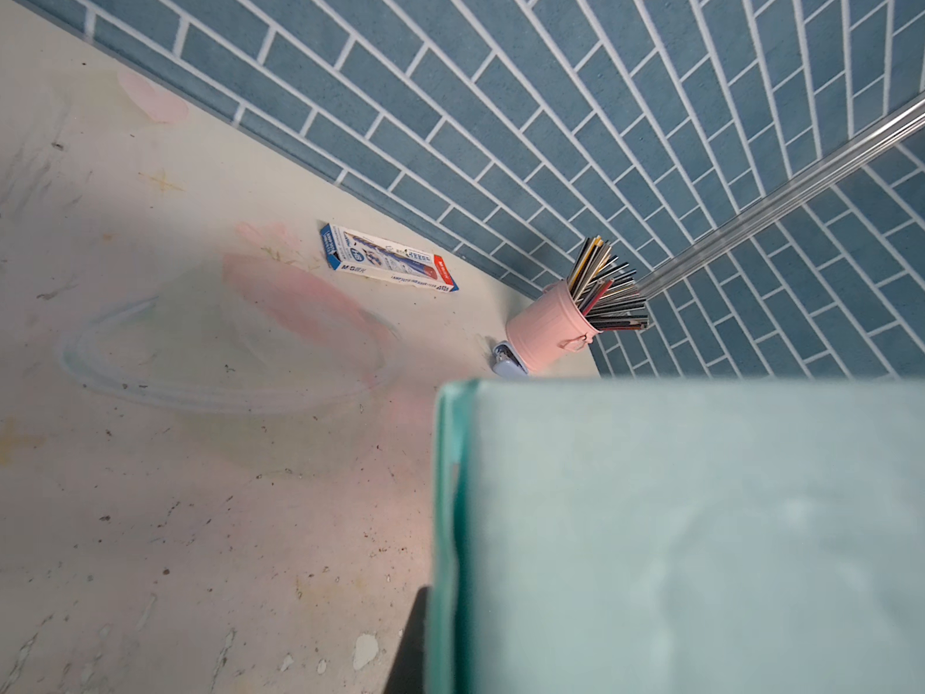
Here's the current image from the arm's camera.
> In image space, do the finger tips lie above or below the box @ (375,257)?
below
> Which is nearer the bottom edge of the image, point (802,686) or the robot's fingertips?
point (802,686)
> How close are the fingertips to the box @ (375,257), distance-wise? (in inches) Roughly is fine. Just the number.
16
